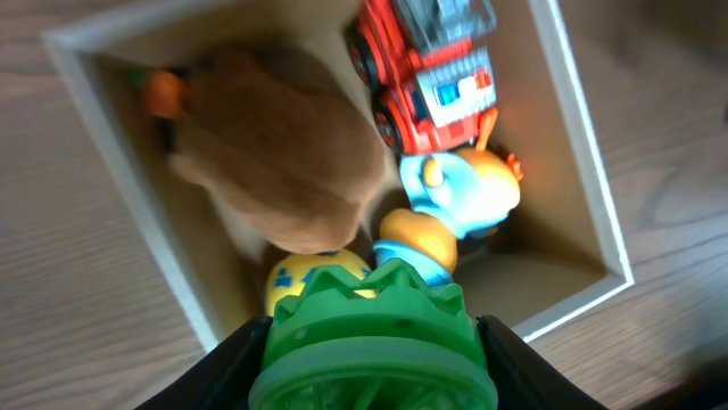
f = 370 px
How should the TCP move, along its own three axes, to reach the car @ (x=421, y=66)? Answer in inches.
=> right: 1.1 in / up: 2.1 in / forward: 4.9 in
